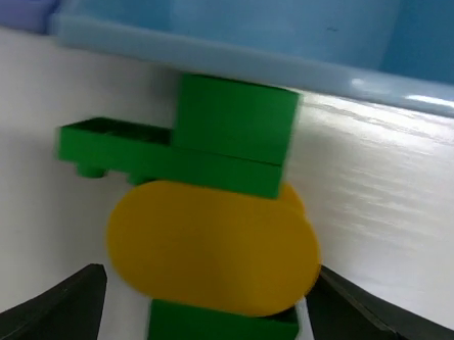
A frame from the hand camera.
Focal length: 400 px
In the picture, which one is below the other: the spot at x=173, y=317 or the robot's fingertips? In the picture, the spot at x=173, y=317 is below the robot's fingertips.
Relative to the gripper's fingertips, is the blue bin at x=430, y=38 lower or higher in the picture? The blue bin at x=430, y=38 is higher in the picture.
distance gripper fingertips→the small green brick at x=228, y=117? Around 0.066 meters, I'd say.
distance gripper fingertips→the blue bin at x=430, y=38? Around 0.100 meters, I'd say.
